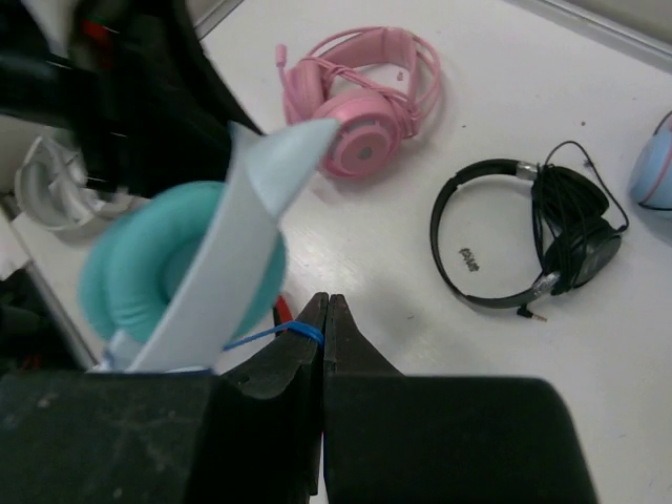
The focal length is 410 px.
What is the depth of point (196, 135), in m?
0.20
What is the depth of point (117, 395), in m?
0.03
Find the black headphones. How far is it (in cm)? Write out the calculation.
Position in the image: (568, 202)
Endpoints: (472, 164), (573, 288)
Apparent size = sqrt((573 - 472)^2 + (288 - 164)^2) = 160 px
Actual size ≈ 15.8 cm
Distance = focal length * actual size / apparent size = 410 * 15.8 / 160 = 40.5 cm
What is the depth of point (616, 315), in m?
0.39
